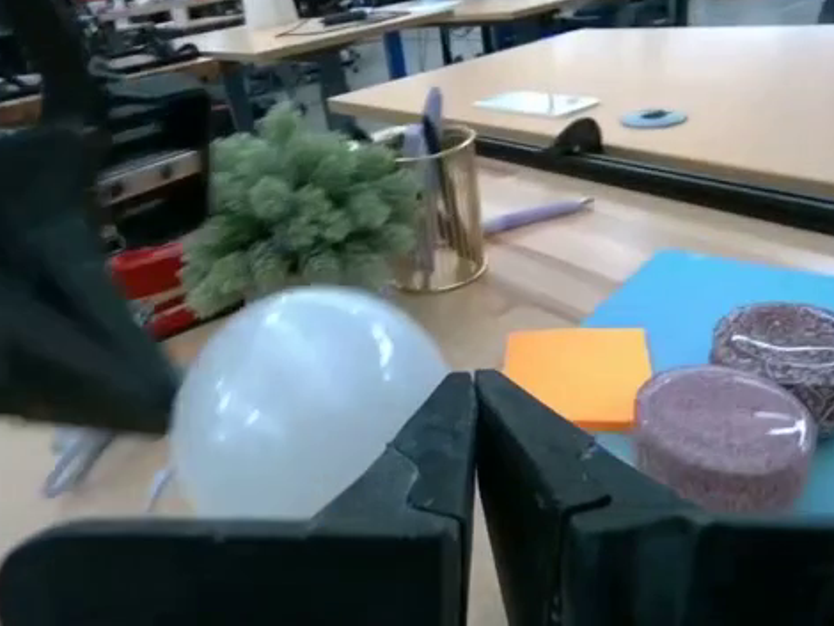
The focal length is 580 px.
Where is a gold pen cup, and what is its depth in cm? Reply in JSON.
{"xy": [446, 263], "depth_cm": 41.8}
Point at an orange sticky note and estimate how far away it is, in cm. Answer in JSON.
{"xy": [579, 367], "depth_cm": 30.3}
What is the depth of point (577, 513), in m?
0.06
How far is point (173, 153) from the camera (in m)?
0.20
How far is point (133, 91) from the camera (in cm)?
18.2
